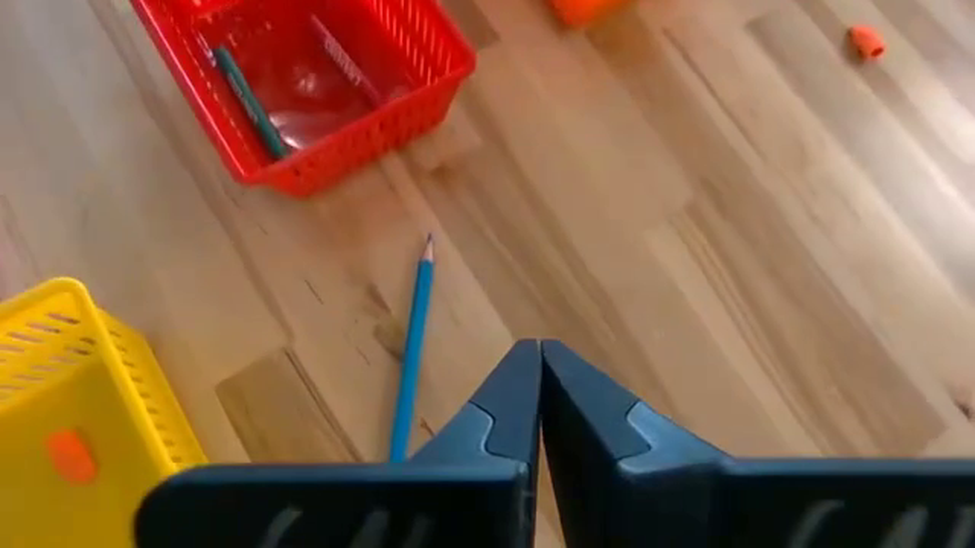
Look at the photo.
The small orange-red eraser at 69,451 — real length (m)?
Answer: about 0.023 m
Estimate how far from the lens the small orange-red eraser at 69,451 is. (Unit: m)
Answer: about 0.207 m
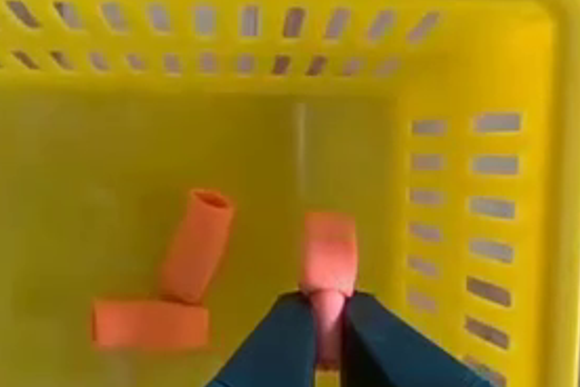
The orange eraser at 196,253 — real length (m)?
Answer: about 0.025 m
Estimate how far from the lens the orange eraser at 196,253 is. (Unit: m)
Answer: about 0.143 m
